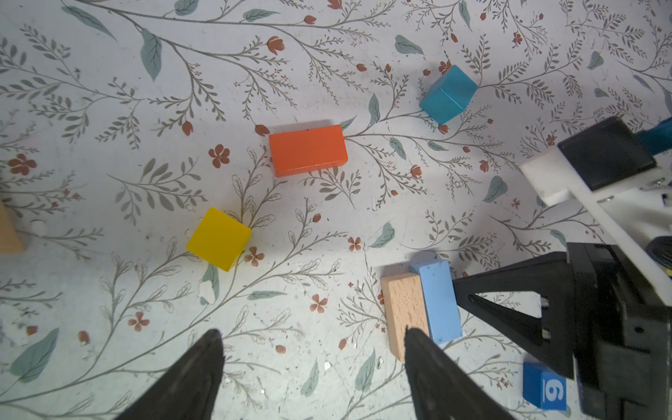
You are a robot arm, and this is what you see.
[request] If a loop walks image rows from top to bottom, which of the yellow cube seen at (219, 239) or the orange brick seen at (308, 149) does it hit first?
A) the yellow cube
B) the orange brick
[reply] B)
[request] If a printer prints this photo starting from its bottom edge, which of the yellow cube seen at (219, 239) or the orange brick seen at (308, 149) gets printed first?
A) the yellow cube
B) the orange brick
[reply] A)
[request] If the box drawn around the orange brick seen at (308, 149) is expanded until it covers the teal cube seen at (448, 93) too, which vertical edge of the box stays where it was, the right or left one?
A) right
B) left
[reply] B)
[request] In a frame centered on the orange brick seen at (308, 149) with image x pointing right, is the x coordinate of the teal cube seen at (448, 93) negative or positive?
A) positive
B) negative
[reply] A)
